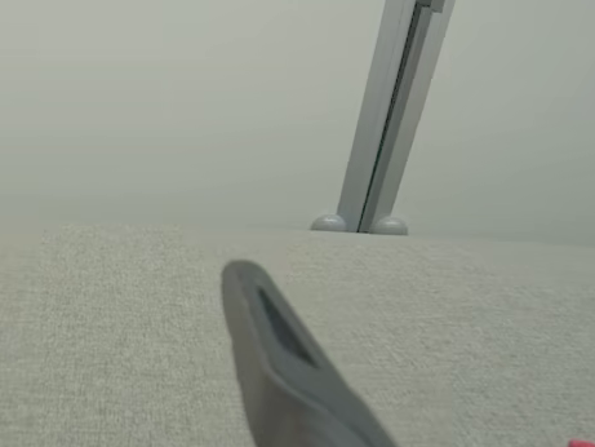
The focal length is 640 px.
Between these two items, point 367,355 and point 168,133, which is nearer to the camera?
point 367,355

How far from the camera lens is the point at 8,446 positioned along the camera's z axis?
0.218 m

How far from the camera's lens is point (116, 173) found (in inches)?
27.04

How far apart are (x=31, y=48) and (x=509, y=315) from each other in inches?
19.57

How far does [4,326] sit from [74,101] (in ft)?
1.354

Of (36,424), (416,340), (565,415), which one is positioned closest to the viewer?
(36,424)

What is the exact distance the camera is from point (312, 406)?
0.257 feet

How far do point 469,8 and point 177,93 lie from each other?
0.298 meters

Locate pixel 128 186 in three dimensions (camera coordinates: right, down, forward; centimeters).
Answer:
(-18.7, -4.2, 69.7)

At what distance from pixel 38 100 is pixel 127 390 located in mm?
468

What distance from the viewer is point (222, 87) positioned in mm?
669

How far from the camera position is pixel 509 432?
28.5cm

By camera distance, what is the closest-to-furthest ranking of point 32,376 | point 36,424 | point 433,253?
point 36,424, point 32,376, point 433,253

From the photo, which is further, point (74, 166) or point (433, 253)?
point (74, 166)

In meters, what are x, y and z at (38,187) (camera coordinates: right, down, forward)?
(-0.288, -0.041, 0.675)

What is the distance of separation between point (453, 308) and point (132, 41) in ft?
1.385

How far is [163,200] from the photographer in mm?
713

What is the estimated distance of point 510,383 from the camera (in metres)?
0.317

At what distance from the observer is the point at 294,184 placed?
0.737m

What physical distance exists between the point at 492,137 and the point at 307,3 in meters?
0.258

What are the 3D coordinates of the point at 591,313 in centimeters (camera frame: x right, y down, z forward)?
(15.6, 5.0, 39.5)

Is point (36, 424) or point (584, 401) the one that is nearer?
point (36, 424)

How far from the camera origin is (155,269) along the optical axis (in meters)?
0.361
